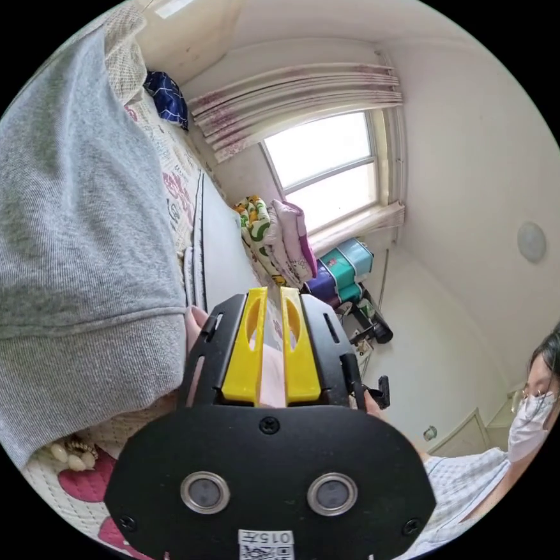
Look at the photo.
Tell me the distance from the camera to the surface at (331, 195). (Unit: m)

2.62

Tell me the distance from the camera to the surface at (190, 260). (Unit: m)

0.45

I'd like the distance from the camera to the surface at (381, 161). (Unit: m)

2.26

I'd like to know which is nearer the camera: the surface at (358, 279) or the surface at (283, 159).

surface at (283, 159)

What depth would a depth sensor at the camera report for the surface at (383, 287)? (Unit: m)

3.17

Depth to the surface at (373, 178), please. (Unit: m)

2.59

